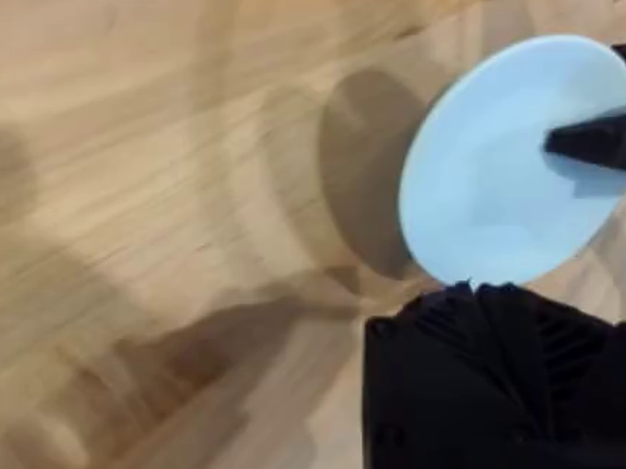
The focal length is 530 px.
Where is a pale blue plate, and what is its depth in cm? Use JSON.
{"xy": [504, 205], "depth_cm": 23.1}
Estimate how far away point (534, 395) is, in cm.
13.8
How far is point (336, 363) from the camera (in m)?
0.250
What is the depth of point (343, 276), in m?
0.253
